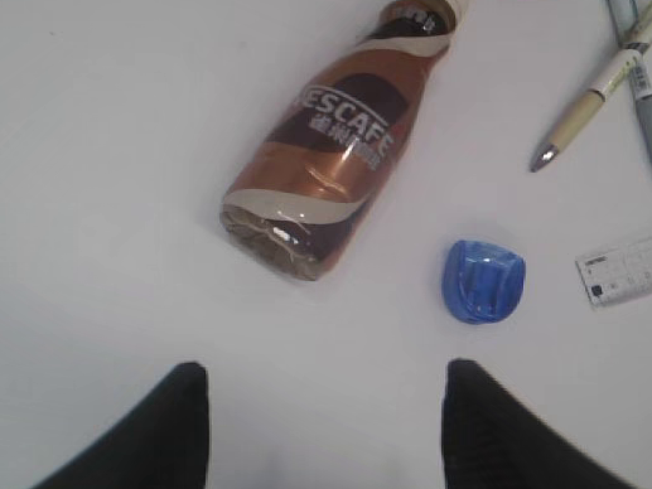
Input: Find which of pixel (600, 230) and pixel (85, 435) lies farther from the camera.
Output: Pixel (600, 230)
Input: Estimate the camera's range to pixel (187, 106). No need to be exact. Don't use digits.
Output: Thirty-one centimetres
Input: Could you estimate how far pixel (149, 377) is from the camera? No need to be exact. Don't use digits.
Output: Twenty-eight centimetres
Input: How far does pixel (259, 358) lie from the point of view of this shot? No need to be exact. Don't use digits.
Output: Twenty-nine centimetres
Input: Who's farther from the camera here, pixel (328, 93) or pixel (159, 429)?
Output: Pixel (328, 93)
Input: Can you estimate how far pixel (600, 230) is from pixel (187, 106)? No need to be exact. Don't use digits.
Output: Twenty-three centimetres
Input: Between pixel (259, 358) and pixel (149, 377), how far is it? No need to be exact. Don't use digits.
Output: Five centimetres
